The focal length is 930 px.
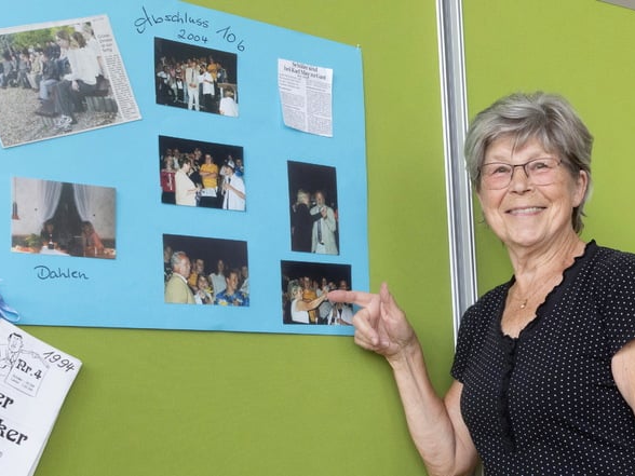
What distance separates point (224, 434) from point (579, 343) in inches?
18.7

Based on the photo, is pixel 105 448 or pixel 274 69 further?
pixel 274 69

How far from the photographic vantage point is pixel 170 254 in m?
1.18

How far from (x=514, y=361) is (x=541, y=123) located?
347mm

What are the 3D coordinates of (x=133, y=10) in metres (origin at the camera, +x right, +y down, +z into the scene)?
(-0.24, -0.29, 1.20)

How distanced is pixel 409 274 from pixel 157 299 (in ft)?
1.42

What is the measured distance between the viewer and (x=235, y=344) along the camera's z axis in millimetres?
1217

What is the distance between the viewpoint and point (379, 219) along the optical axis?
1403 mm

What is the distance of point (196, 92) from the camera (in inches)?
48.8

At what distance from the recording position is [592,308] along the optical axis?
1227 mm

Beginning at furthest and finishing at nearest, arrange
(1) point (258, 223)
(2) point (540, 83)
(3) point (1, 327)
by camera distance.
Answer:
(2) point (540, 83) → (1) point (258, 223) → (3) point (1, 327)

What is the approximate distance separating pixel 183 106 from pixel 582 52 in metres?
0.83

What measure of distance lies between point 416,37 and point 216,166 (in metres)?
0.46

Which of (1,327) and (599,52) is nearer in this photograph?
(1,327)

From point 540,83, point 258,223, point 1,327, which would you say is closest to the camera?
point 1,327

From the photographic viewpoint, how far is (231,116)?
1.27m

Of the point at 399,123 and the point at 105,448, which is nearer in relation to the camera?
the point at 105,448

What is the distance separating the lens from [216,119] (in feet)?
4.10

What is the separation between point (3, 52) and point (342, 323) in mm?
578

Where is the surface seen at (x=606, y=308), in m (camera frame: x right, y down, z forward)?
(0.38, 0.09, 1.21)

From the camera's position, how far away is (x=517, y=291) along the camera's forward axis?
1399mm

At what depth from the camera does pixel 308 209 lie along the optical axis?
1320 mm

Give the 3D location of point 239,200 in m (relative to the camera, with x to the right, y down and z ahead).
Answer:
(-0.10, -0.05, 1.25)
